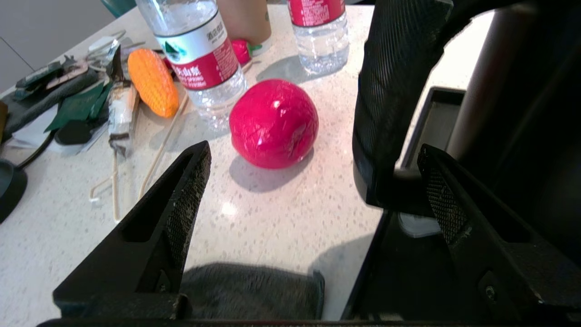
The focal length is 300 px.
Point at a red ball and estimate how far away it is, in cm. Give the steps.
Location: (273, 116)
Edge pixels: (246, 159), (303, 90)
Apparent size = √((303 − 246)² + (159 − 90)²) = 89 px
Actual size ≈ 7.7 cm
Depth = focal length × actual size / apparent size = 300 × 7.7 / 89 = 26.0 cm
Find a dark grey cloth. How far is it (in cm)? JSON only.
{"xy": [233, 291], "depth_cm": 21.2}
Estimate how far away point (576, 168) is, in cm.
10.9
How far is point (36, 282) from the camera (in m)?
0.263
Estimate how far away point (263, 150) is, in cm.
24.4
